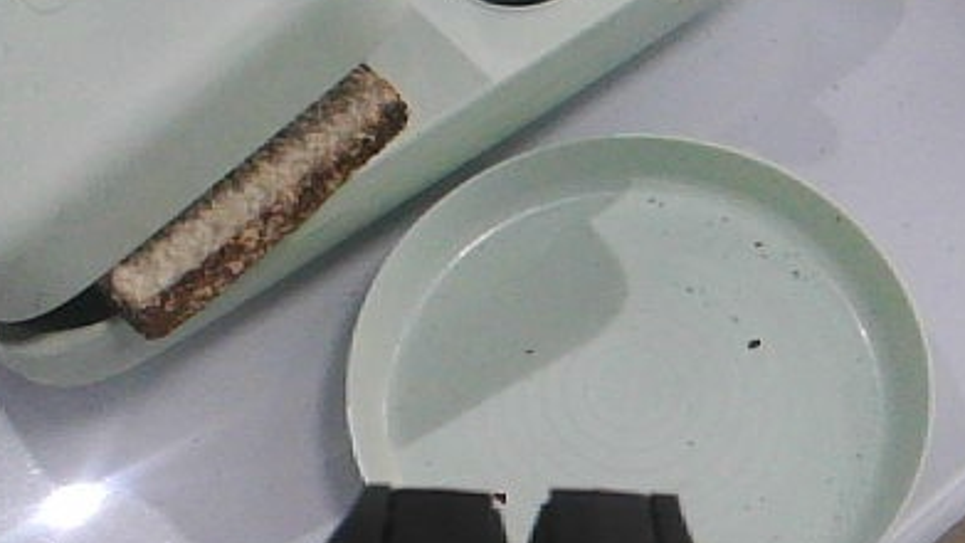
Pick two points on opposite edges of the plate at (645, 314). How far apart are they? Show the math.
Actual size ≈ 18.3 cm
Edges: (384, 266), (922, 456)
Size in pixels = √((922 − 384)² + (456 − 266)²) = 571 px
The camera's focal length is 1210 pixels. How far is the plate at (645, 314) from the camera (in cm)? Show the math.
Distance = focal length × actual size ÷ size in pixels = 1210 × 18.3 ÷ 571 = 38.8 cm
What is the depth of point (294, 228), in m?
0.374
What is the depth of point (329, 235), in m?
0.401
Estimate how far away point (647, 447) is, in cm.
38.7
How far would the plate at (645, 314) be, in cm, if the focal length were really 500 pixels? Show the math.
Distance = focal length × actual size ÷ size in pixels = 500 × 18.3 ÷ 571 = 16.0 cm
